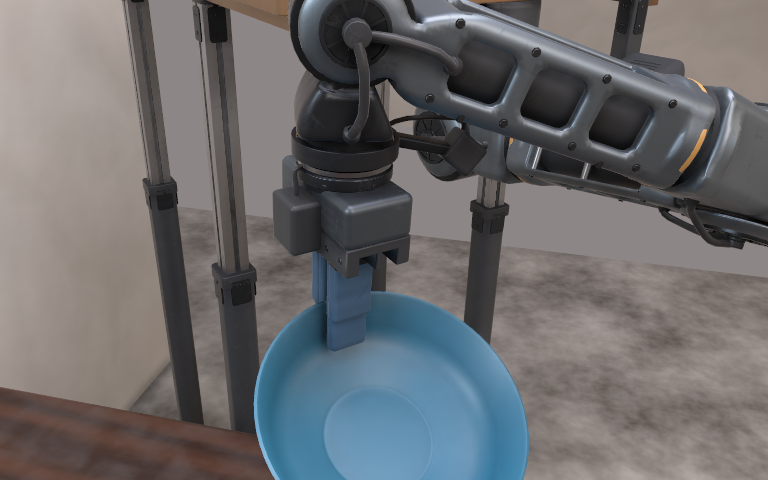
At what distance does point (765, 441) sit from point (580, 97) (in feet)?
7.075

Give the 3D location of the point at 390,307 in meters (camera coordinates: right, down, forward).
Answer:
(0.005, 0.052, 0.519)

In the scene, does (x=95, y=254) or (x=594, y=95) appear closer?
(x=594, y=95)

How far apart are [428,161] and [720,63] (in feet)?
13.940

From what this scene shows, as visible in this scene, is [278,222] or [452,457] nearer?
[278,222]

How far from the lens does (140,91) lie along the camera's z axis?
4.100 feet

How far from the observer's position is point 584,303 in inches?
112.76

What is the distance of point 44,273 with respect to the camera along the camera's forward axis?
1.736m

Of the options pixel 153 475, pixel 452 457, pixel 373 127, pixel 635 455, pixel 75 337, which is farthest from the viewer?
pixel 635 455

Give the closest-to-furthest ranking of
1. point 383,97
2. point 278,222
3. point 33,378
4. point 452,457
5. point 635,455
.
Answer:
point 278,222, point 452,457, point 383,97, point 33,378, point 635,455

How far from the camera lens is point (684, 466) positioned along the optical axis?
204.0cm

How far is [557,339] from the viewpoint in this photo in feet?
8.602

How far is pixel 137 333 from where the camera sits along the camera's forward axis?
7.242ft

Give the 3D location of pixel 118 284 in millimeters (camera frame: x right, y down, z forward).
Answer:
(-808, 135, 2067)

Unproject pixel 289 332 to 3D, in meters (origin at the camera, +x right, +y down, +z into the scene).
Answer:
(-0.066, 0.064, 0.473)

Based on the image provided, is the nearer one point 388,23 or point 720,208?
point 388,23

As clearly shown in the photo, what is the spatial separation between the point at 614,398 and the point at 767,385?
0.574 metres

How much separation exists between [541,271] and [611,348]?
24.03 inches

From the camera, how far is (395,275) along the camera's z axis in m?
3.043

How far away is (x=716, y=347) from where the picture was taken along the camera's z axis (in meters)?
2.598

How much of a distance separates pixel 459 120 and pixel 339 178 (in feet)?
0.267

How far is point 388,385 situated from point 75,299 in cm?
160.1

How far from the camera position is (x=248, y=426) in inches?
45.45
